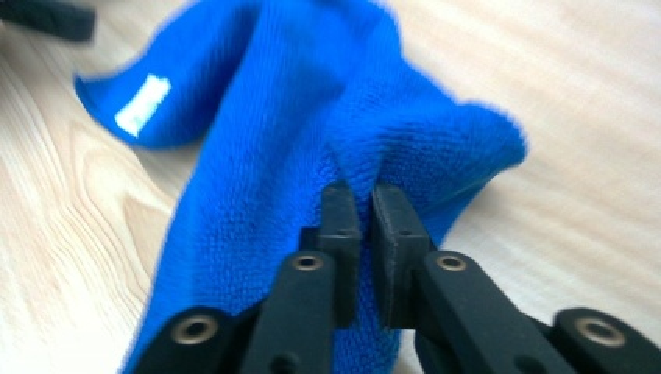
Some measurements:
[INFO] the cloth at (267,102) z distance from camera: 13.3 centimeters.
[INFO] depth at the spot at (415,158): 10.3 centimeters.
[INFO] the spot at (134,184) distance from lens: 16.4 centimeters.
[INFO] the spot at (190,150) camera depth: 17.0 centimeters.
